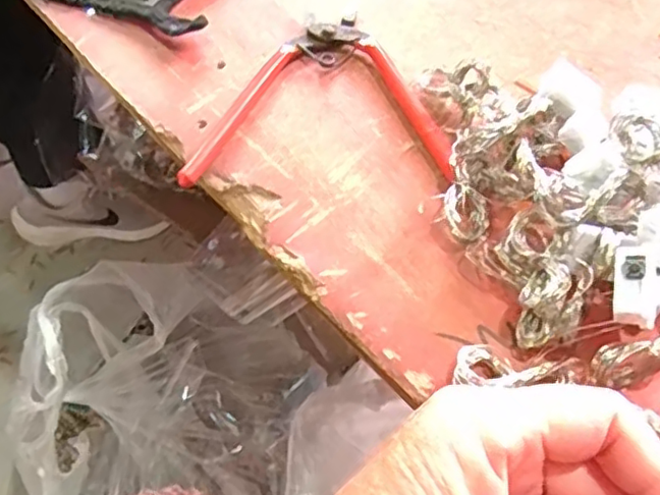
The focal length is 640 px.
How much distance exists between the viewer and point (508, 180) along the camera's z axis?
28.2cm

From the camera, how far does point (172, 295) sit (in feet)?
2.031

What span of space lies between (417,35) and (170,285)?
362 mm

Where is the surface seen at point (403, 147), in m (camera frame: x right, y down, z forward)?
(0.036, -0.049, 0.316)

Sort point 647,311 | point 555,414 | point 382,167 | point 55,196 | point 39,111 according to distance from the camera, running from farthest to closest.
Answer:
1. point 55,196
2. point 39,111
3. point 382,167
4. point 647,311
5. point 555,414

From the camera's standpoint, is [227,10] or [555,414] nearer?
[555,414]

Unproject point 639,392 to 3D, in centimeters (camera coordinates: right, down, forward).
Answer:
(11.4, 5.3, 23.7)

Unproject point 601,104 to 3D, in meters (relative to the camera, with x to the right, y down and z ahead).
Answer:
(0.127, -0.067, 0.300)

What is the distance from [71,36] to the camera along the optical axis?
39.4 cm

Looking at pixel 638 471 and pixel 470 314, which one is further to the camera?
pixel 470 314

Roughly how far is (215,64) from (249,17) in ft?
0.150

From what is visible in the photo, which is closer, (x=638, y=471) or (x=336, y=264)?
(x=638, y=471)

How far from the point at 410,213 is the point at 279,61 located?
0.416 feet

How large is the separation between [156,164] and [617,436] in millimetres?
627

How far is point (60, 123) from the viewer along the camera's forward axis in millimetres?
726

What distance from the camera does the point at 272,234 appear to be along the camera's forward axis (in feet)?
0.962

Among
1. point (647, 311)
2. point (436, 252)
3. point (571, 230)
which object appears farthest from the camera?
point (436, 252)

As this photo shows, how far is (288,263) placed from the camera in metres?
0.283

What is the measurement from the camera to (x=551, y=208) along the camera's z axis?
250 mm

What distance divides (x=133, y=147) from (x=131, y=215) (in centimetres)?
22.6

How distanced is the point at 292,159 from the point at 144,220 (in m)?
0.694

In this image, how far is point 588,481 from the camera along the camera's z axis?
7.15 inches

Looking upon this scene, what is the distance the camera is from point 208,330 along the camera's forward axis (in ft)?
2.353
